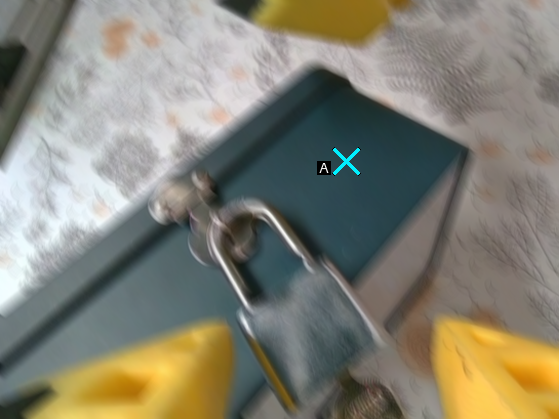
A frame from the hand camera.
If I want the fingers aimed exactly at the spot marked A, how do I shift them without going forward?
The move is 0.6 cm to the right and 2.0 cm up.
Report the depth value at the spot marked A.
Roughly 14.1 cm.
